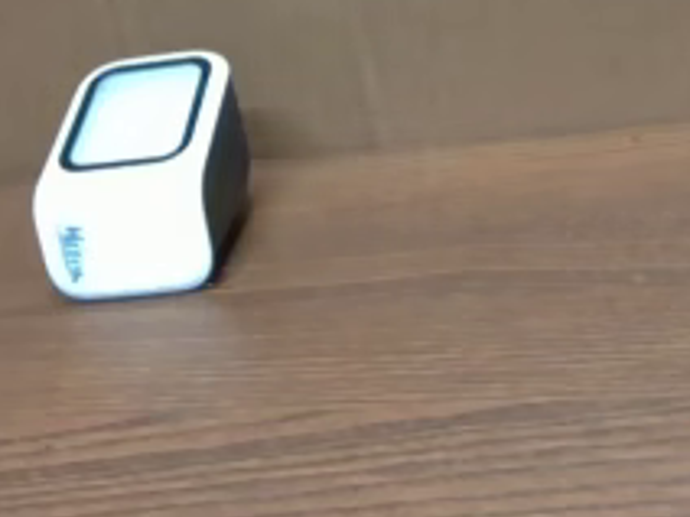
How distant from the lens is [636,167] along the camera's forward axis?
56.8 cm

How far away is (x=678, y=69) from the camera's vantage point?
0.593m

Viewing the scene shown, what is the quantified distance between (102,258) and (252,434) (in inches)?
6.24

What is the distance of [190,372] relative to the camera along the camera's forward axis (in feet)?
1.584

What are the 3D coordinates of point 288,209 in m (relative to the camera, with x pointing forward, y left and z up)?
(0.614, 0.031, 0.029)

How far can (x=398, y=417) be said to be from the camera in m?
0.421

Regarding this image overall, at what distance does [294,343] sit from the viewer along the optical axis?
19.12 inches

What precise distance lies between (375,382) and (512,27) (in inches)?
10.24

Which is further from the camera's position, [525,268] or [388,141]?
[388,141]

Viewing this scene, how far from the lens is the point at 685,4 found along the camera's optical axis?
1.881ft

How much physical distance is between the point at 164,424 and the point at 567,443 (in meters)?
0.169

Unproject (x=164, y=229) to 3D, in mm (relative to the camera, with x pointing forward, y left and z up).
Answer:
(537, 88, 16)

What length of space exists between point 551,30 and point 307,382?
271mm

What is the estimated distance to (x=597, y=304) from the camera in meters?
0.462

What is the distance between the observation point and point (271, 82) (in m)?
0.666

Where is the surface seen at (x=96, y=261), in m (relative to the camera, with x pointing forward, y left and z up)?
(0.550, 0.124, 0.000)

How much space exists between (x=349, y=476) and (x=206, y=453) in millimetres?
64

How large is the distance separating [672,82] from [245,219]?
0.260 metres

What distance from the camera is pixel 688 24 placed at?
1.897 feet
